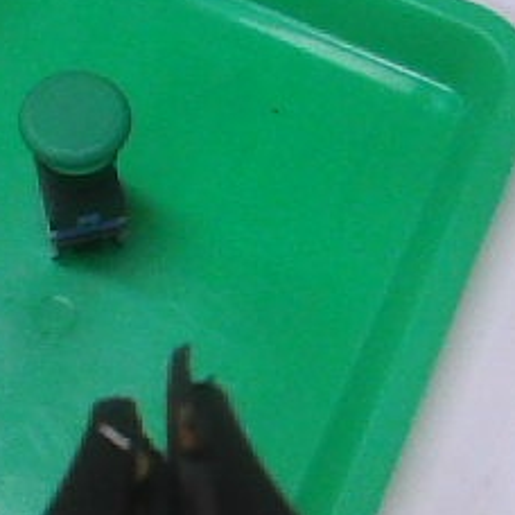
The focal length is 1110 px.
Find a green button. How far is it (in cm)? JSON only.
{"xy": [75, 111], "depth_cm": 37.1}
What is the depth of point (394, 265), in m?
0.433
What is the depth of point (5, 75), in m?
0.469
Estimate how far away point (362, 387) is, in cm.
39.3
